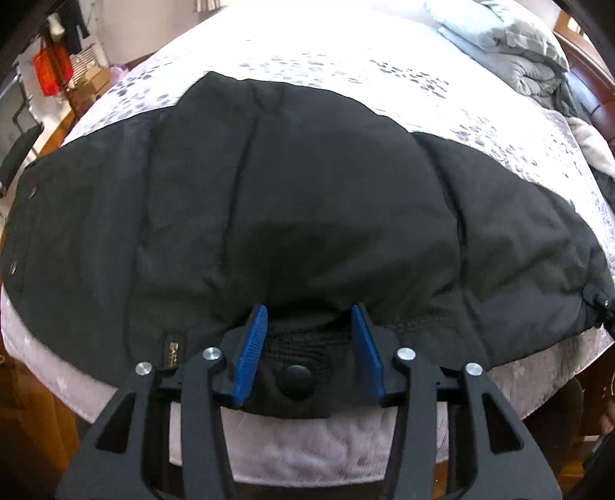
Determine the distance from the bed @ column 308, row 454 to pixel column 391, row 109. (in millimetres) A rough figure will do.
360 millimetres
Is pixel column 365, row 274 or pixel column 391, row 109 the nearer one?
Pixel column 365, row 274
What distance separates the bed @ column 308, row 454 from the camera (millimetres)? A rough figure will do.
110 millimetres
When you look at this photo, can you tell me which of the two, pixel column 270, row 241 or pixel column 209, row 125, is positioned farther away from the camera that took it?
Pixel column 209, row 125
